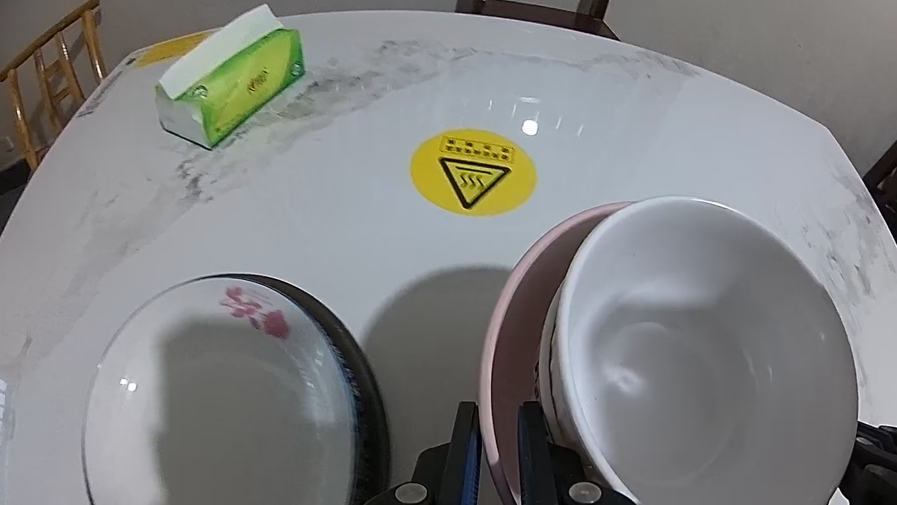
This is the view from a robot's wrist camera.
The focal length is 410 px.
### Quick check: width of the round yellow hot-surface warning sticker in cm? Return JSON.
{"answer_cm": 9.8}

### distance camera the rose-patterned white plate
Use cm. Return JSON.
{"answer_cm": 18.0}

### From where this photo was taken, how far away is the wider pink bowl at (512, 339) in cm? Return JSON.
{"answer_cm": 12.7}

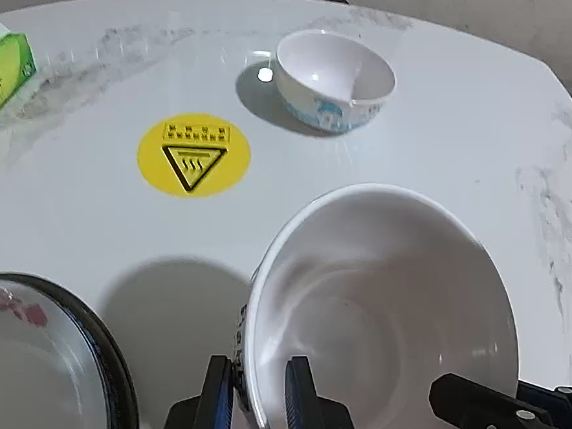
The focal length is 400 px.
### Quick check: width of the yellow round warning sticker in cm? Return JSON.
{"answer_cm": 9.9}

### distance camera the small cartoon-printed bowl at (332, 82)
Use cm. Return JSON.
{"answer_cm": 38.9}

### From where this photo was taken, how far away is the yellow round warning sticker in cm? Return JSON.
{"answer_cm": 33.1}

